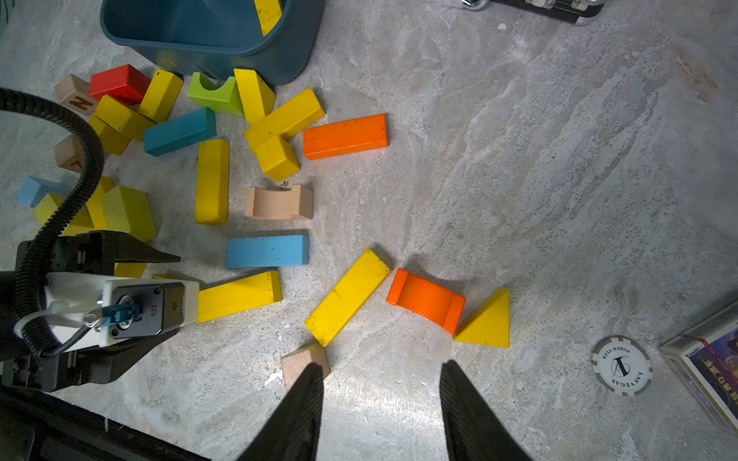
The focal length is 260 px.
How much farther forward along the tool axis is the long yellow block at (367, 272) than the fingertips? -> The long yellow block at (367, 272) is 138 mm ahead.
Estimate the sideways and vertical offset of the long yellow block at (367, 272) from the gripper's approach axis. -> Aligning the claw with the long yellow block at (367, 272) in the end effector's frame takes 6 mm to the left and 56 mm down.
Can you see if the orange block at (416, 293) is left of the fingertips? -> no
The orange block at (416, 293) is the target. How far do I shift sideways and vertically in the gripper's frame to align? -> The alignment correction needed for the orange block at (416, 293) in the gripper frame is 38 mm to the right and 64 mm down.
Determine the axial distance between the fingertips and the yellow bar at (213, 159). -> Approximately 234 mm.
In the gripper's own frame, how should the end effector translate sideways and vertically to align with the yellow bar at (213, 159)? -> To line the gripper up with the yellow bar at (213, 159) in its own frame, it should move 184 mm to the left and 22 mm up.
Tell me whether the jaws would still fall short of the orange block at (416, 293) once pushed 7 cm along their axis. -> yes
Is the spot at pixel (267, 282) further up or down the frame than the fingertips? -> In the frame, the spot at pixel (267, 282) appears further up.
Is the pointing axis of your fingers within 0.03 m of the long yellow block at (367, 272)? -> no
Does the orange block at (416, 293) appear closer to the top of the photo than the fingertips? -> Yes.
